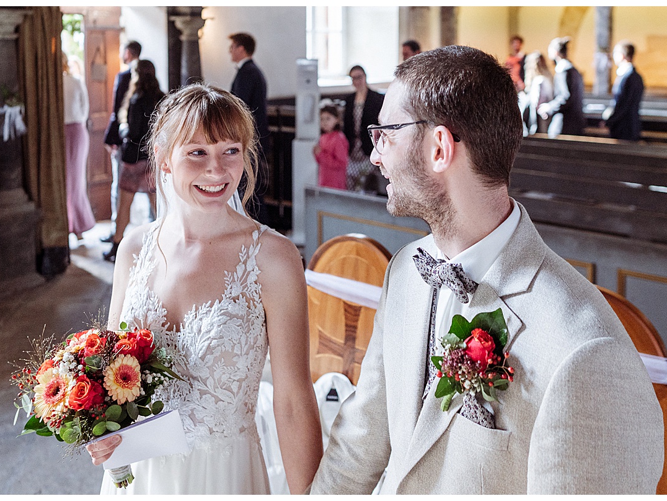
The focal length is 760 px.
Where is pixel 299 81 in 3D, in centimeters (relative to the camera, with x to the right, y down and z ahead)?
(-34, -166, 751)

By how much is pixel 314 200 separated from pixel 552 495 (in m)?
4.47

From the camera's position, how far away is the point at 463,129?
1337 mm

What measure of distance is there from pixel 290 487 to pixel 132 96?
17.1 feet

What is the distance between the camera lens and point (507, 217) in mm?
1427

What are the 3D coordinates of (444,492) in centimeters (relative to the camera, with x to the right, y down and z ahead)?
(21, 45, 142)

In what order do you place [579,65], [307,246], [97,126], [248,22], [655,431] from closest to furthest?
[655,431], [307,246], [97,126], [248,22], [579,65]

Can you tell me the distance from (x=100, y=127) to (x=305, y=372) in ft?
24.1

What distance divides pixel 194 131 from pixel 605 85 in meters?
13.9

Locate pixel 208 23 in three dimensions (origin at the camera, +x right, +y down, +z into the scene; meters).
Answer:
(-1.52, -2.76, 9.25)

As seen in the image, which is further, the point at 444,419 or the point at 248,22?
the point at 248,22

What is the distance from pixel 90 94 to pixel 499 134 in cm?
774

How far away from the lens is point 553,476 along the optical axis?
125cm

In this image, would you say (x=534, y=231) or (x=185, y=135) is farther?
(x=185, y=135)

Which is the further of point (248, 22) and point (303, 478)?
point (248, 22)

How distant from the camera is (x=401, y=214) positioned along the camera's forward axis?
1.44 metres

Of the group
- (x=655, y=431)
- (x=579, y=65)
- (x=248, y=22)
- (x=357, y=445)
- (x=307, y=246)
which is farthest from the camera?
(x=579, y=65)

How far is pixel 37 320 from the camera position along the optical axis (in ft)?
18.7

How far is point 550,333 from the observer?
50.5 inches

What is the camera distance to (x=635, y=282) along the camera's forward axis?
152 inches

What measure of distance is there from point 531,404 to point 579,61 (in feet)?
48.3

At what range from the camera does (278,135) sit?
868 centimetres

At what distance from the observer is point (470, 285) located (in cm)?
139
